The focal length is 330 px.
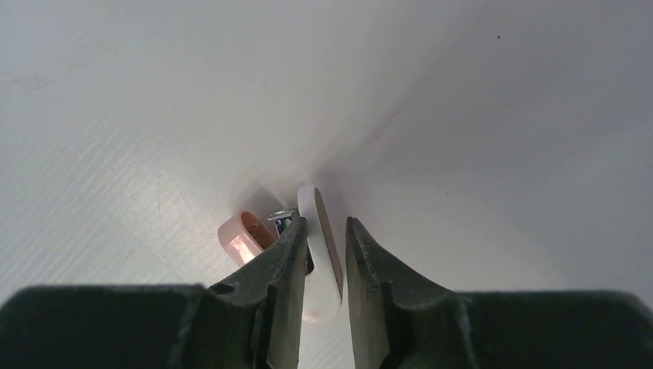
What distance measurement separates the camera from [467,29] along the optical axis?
6.05 inches

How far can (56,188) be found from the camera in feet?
0.586

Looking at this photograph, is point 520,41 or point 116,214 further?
point 116,214

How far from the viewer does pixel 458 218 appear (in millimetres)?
174

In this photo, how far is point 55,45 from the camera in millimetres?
162

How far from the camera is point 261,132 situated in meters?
0.168

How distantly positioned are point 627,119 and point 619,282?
0.089 meters

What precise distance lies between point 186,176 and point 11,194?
0.099 meters

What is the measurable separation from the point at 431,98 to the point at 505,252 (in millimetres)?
92

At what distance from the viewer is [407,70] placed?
15.9 centimetres

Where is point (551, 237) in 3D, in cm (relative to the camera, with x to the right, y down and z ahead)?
(12.0, 2.8, 17.5)

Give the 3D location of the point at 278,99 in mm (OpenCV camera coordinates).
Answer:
(-24, -42, 164)

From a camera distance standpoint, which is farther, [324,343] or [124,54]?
[324,343]

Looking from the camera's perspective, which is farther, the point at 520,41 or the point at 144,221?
the point at 144,221

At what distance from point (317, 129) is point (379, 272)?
0.319ft

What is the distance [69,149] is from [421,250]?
19.4cm

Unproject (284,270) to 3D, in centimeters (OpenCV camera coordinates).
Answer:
(-1.1, 2.2, 8.6)

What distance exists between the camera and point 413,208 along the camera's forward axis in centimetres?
17.4

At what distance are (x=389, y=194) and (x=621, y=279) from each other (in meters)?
0.137

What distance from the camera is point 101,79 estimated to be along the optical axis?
165 millimetres

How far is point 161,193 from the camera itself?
177 mm
